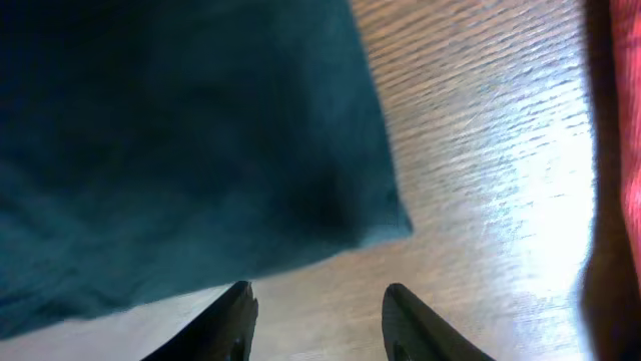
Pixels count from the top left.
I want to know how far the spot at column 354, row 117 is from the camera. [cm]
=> 10.6 centimeters
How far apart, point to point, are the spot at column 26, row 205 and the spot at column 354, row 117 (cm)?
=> 14.9 centimeters
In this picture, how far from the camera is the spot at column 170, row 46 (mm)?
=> 106 millimeters
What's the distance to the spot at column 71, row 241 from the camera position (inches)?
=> 5.8 inches
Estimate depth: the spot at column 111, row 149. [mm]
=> 126 millimeters
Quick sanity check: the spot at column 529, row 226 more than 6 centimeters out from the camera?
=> Yes
